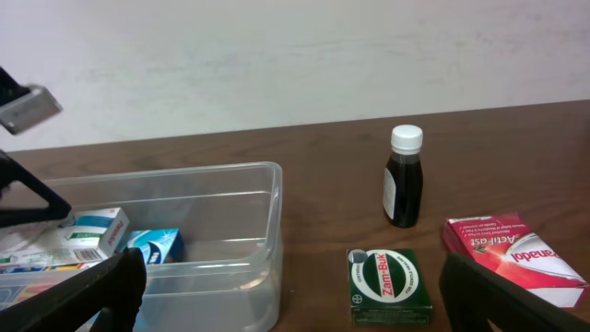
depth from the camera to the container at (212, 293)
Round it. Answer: I'd say 20 cm.
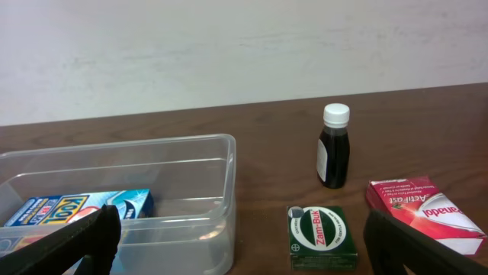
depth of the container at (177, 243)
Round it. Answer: I'd say 20 cm.
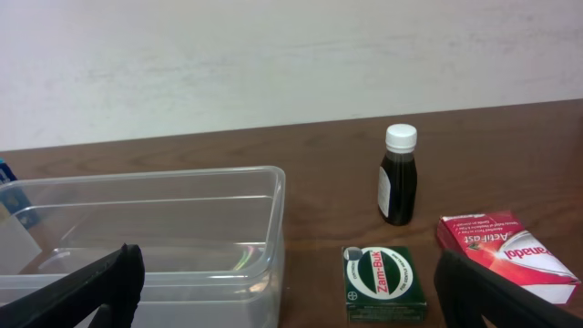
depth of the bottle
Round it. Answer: I'd say 31 cm.
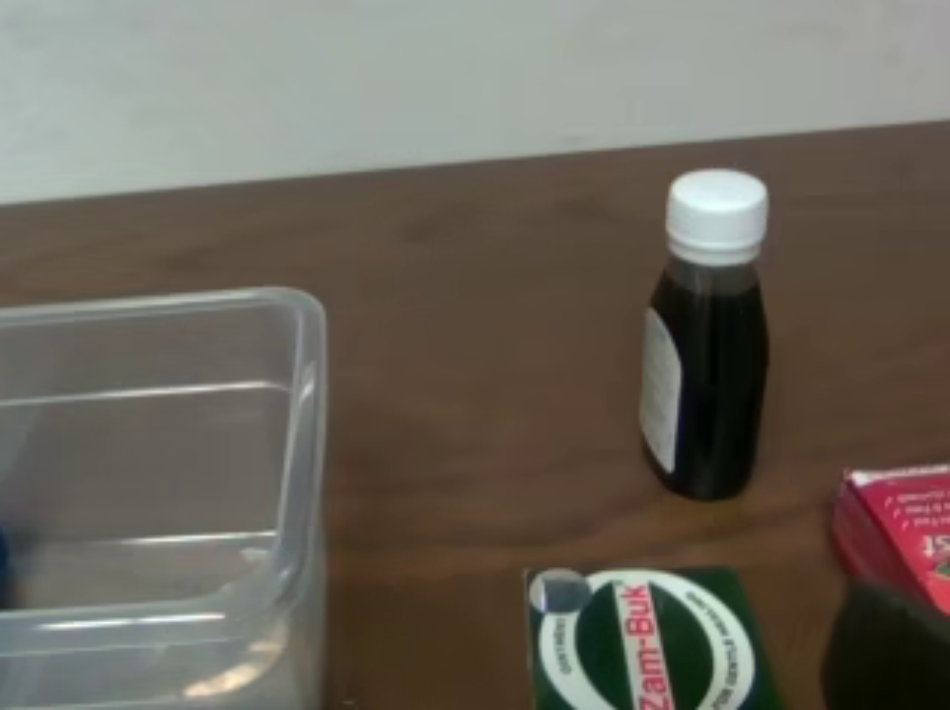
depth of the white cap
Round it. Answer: I'd say 29 cm.
